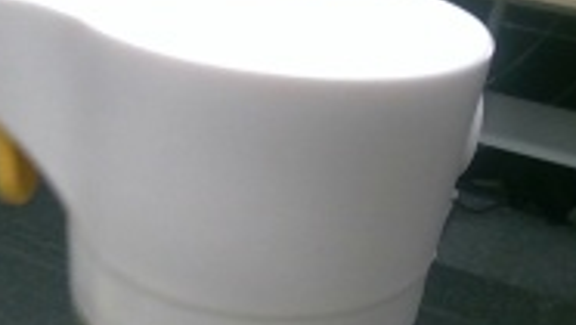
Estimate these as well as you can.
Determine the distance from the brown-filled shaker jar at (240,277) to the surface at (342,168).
2cm
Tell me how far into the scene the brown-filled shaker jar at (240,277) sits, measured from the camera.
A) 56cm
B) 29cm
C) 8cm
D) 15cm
C
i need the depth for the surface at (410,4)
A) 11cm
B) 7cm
A
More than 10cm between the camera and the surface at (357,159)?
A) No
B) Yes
A
